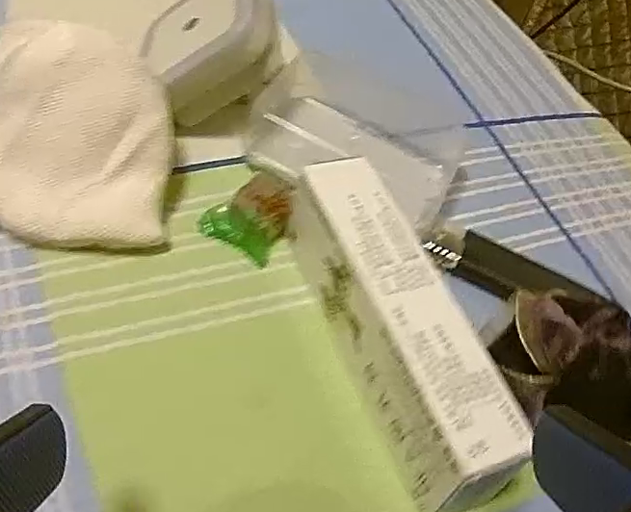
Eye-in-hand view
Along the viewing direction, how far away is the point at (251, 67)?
28.1 centimetres

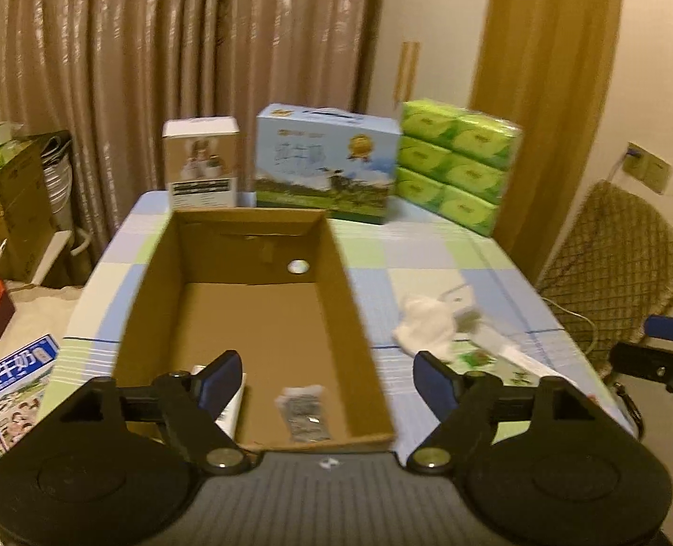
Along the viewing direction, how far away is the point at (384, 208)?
71.0 centimetres

